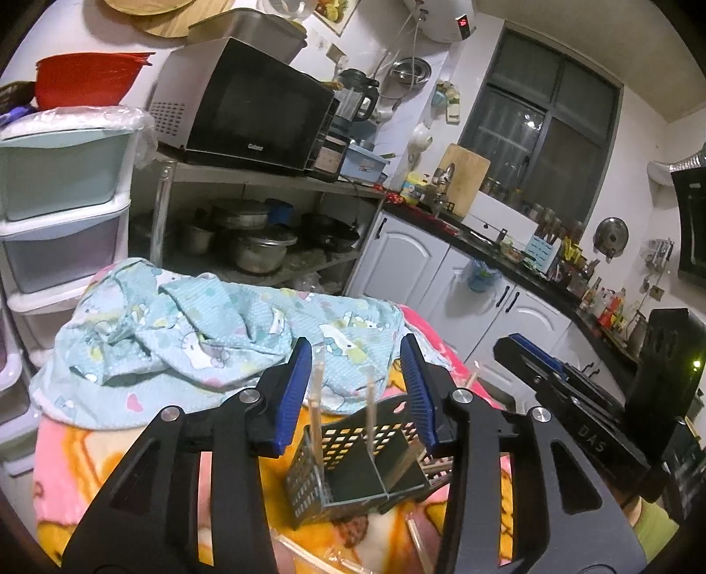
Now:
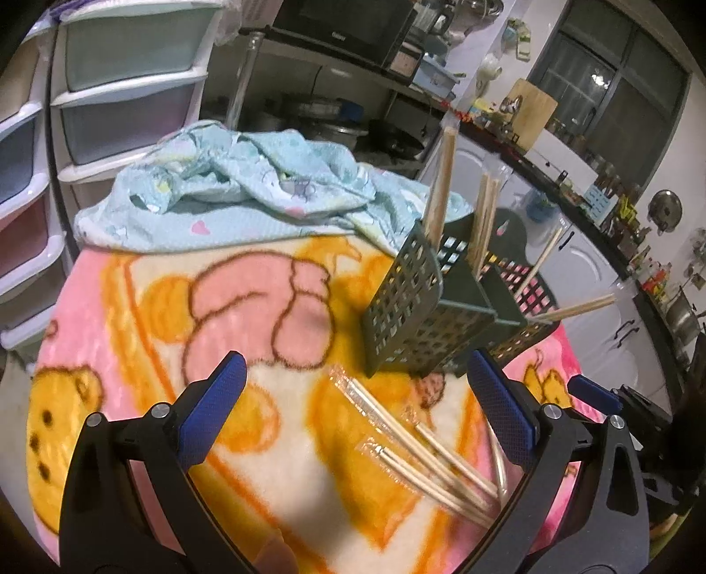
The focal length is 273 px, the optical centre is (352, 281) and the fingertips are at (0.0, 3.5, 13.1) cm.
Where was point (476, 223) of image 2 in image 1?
[368, 415]
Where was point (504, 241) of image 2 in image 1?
[402, 413]
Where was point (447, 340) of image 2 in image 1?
[352, 509]
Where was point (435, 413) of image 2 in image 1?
[360, 549]
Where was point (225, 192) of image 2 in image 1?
[148, 368]
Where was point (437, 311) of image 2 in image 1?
[328, 508]
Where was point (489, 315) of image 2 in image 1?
[380, 497]
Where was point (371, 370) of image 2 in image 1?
[296, 524]
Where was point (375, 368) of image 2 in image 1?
[299, 524]
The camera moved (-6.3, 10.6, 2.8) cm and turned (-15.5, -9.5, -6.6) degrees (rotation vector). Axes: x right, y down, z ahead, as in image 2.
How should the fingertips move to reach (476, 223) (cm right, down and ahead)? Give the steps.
Match in image 1: (368, 415)
Lens distortion: too large to triangulate
Depth by eye ≈ 20.2 cm
Right of the camera ≈ 10.0 cm
Down from the camera ≈ -4.7 cm
From the fingertips = (right, down, depth) − fingertips = (10.0, -4.7, 20.2) − (0.0, 3.5, 13.1) = (10.0, -8.2, 7.1) cm
Is that point where the fingertips would close? no
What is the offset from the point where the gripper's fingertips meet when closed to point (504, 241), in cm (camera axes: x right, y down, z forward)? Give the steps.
Match in image 1: (402, 413)
Lens distortion: too large to triangulate
Depth by eye ≈ 22.7 cm
Right of the camera ≈ 14.3 cm
Down from the camera ≈ -3.8 cm
From the fingertips = (right, down, depth) − fingertips = (14.3, -3.8, 22.7) − (0.0, 3.5, 13.1) = (14.3, -7.3, 9.6) cm
Is that point where the fingertips would close? no
